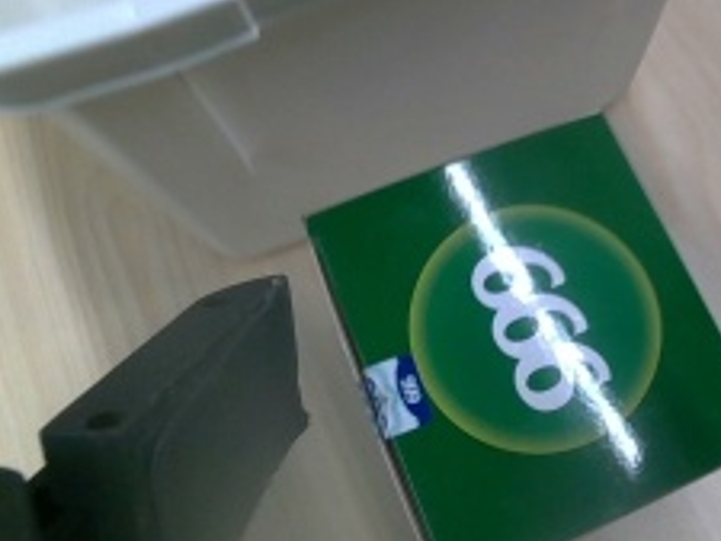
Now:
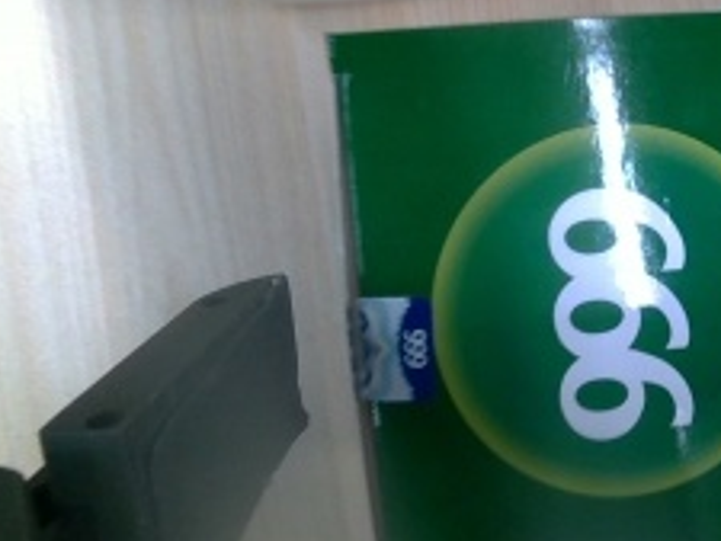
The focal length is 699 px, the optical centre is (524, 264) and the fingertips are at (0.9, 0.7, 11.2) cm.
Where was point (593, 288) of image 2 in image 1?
[513, 312]
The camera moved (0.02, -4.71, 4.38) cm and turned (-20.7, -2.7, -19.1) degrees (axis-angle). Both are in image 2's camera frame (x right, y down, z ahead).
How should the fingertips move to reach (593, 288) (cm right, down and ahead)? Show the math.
In image 1: (513, 312)
Lens distortion: small
With the camera's turn undone = (513, 312) rotated by (20.7, 2.7, 19.1) degrees = (574, 57)
Shift in y = 57 − 288 = -231 px
Pixels from centre = 57 − 264 = -207 px
Depth = (focal length × move down − pixels from centre × move ahead) / shift = (699 × (-4.71) − (-207) × 4.38) / (-231) = (-3292.29 − (-906.66)) / (-231) = -2385.63 / (-231) = 10.3 cm
Right of the camera = (x − centre x) × depth / focal length = (593 − 524) × 10.3 / 699 = 1.0 cm
Down from the camera = (y − centre y) × depth / focal length = (288 − 264) × 10.3 / 699 = 0.4 cm
Offset = (right, down, depth) − fingertips = (1.0, 0.4, 10.3) − (0.9, 0.7, 11.2) = (0.1, -0.3, -0.9) cm
Between the fingers? yes
